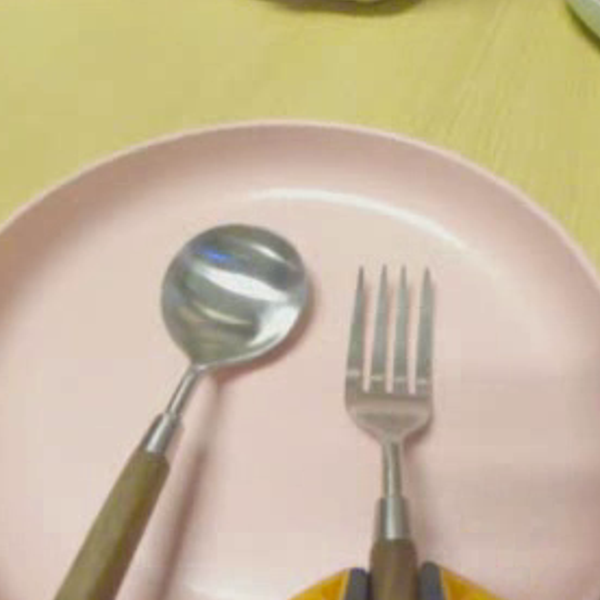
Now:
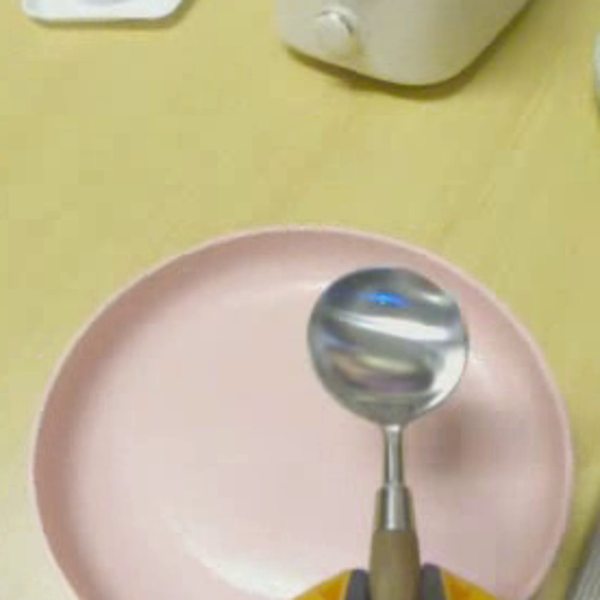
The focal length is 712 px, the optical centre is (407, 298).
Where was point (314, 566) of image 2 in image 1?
[303, 560]
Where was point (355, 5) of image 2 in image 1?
out of view
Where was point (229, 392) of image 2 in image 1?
[167, 327]
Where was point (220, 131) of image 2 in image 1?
[147, 60]
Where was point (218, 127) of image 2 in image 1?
[144, 56]
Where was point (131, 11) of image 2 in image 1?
out of view
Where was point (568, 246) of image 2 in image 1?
[566, 144]
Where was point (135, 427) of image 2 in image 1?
[48, 380]
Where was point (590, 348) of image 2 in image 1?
out of view
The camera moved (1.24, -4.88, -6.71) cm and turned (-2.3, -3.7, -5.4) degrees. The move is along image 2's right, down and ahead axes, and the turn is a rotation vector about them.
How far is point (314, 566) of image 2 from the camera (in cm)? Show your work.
In image 1: (303, 560)
Lens distortion: too large to triangulate
Depth by eye ≈ 24.5 cm
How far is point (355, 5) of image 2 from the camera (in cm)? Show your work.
In image 1: out of view, so can't triangulate
Depth by eye ≈ 35.4 cm
